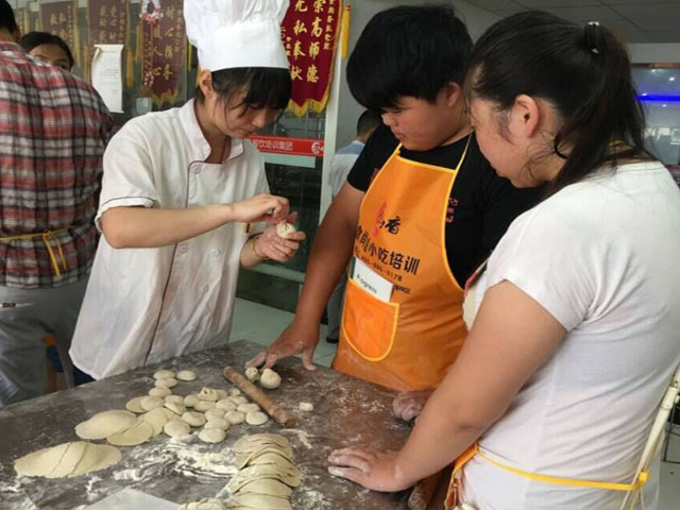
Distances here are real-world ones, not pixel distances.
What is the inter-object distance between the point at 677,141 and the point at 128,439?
7.50 metres

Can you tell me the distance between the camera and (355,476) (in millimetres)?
951

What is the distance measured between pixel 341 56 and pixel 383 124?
90.5 inches

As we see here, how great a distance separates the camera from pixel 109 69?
4066 millimetres

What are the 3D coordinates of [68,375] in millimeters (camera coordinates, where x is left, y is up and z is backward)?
(1019, -453, -2145)

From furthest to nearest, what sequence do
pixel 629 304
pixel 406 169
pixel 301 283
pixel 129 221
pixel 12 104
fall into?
pixel 301 283 → pixel 12 104 → pixel 406 169 → pixel 129 221 → pixel 629 304

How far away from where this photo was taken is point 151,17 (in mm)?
3965

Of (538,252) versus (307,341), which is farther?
(307,341)

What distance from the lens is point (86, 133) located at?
1.96 meters

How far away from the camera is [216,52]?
1.22 m

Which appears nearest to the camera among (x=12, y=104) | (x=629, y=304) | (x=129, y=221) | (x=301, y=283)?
(x=629, y=304)

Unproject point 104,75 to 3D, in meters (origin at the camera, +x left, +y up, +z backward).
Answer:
(1.69, 1.29, -4.09)

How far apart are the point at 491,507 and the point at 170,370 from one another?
32.0 inches

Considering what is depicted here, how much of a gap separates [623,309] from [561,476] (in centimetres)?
25

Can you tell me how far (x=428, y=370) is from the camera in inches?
54.8

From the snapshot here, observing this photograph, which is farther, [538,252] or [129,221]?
[129,221]

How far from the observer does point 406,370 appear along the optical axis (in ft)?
4.60

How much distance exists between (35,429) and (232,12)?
0.92 meters

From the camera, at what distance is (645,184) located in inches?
27.9

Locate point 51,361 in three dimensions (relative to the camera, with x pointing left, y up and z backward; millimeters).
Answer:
(1209, -448, -2398)

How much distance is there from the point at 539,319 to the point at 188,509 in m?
0.57

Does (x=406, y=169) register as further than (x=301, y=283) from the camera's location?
No

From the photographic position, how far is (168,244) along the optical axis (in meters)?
1.23
